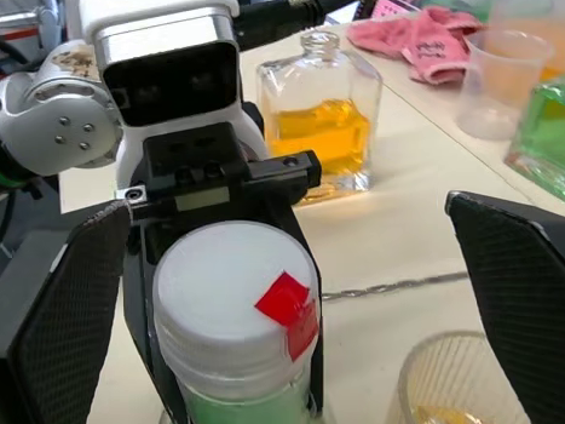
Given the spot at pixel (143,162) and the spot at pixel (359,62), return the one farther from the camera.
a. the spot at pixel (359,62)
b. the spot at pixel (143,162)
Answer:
a
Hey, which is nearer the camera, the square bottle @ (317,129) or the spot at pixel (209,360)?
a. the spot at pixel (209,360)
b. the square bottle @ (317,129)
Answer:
a
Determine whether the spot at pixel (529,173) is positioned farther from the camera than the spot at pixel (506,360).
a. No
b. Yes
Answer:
b
